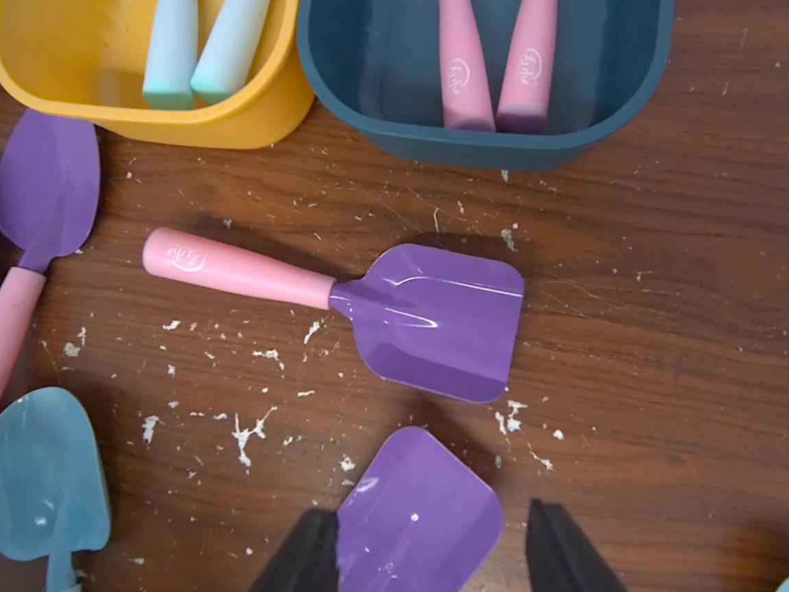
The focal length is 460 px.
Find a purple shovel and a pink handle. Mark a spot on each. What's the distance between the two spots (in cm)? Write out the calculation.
Purple shovel: at (48, 175), depth ≈ 29.7 cm
Pink handle: at (186, 258), depth ≈ 25.4 cm
Difference across the image ≈ 12.1 cm
Depth difference = 29.7 - 25.4 = 4.3 cm
Distance = √(difference across the image² + depth difference²) = √(12.1² + 4.3²) = 12.8 cm
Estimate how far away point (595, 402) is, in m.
0.25
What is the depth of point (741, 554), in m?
0.23
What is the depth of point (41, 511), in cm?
26.5
